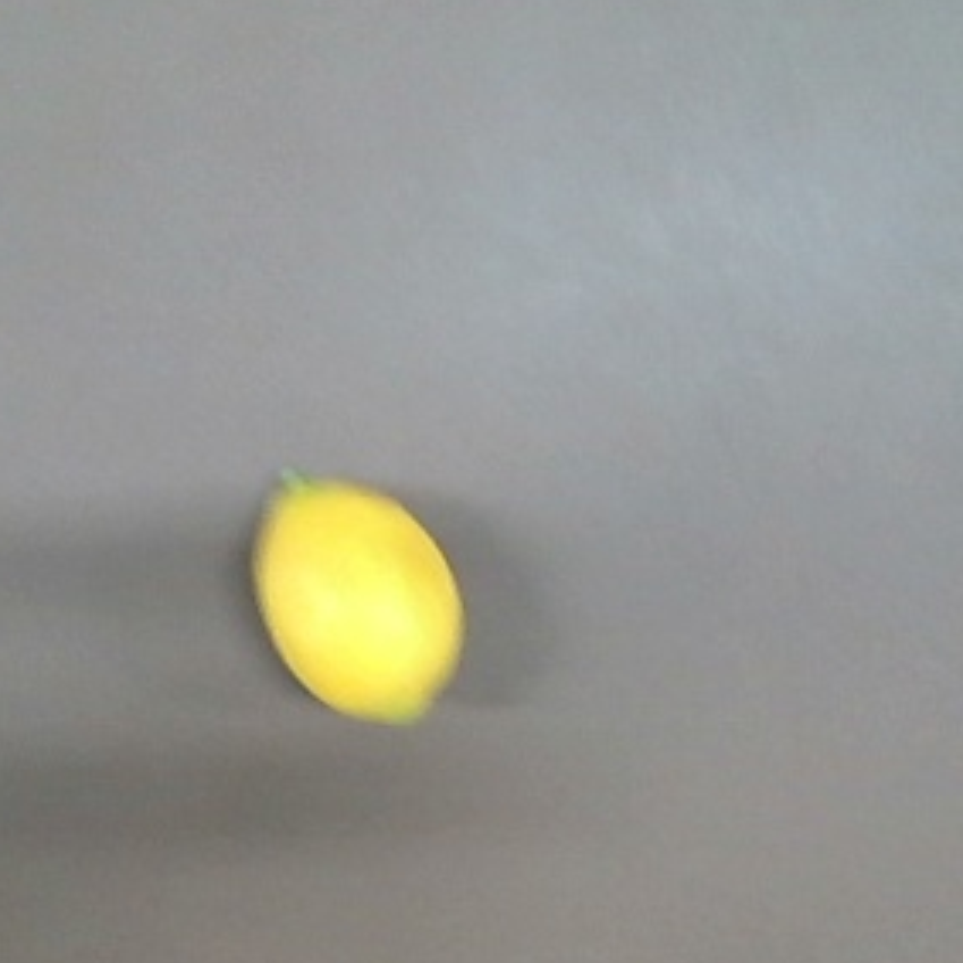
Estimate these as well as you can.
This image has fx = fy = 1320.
> Tell me the width of the lemon in the real world. Give it in meters.
0.072 m
> What depth would a depth sensor at the camera report for the lemon, in meters?
0.431 m
